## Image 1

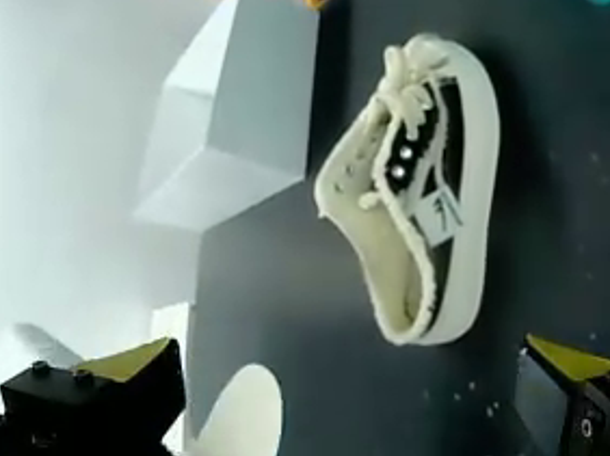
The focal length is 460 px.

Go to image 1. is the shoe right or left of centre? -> Right
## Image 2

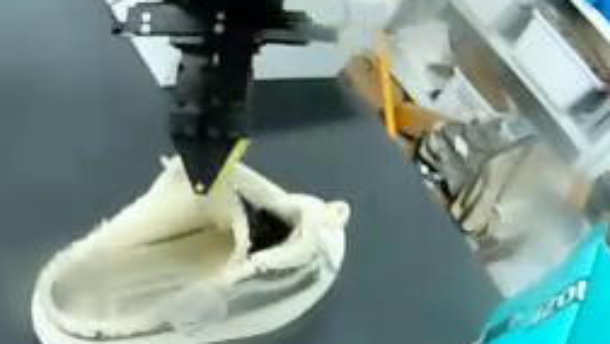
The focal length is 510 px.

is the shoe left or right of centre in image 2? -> Left
